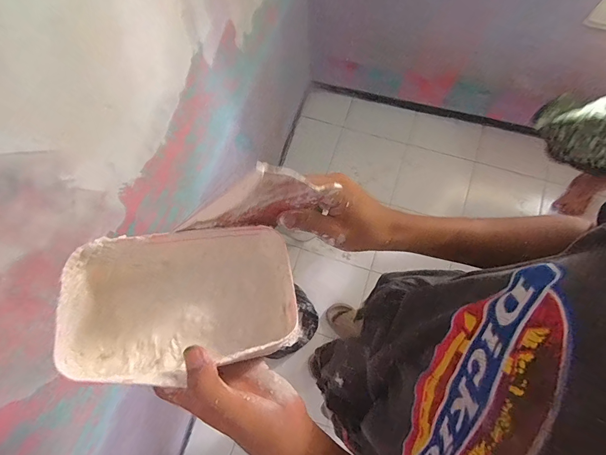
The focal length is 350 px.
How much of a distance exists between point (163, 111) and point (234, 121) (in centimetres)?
33.8

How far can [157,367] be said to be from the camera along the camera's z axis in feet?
1.025

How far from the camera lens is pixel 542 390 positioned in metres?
0.197

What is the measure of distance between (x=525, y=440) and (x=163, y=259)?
0.305 metres

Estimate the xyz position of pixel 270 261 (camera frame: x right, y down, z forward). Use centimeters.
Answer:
(-3.3, 3.4, 35.1)

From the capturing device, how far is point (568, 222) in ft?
1.281

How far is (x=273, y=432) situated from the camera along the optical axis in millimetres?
275

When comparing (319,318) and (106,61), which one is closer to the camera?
(106,61)

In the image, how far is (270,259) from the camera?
1.151 ft

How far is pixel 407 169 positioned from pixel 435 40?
1.747 ft

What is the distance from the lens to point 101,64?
432 millimetres

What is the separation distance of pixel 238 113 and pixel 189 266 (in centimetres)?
67.1

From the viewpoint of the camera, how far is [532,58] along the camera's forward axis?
1.372 m

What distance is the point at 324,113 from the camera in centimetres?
159.4

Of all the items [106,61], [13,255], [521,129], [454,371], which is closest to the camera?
[454,371]

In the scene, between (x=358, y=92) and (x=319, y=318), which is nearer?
(x=319, y=318)

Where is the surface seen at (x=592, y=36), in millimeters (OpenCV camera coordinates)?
(1012, -668, 1227)

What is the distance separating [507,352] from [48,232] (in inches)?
19.40

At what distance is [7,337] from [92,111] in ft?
0.942

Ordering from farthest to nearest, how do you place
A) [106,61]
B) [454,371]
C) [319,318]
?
[319,318] → [106,61] → [454,371]

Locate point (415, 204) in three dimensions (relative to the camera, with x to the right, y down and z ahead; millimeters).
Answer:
(531, -111, 1656)

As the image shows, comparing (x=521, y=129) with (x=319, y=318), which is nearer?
(x=319, y=318)

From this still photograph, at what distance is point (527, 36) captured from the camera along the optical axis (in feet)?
4.261
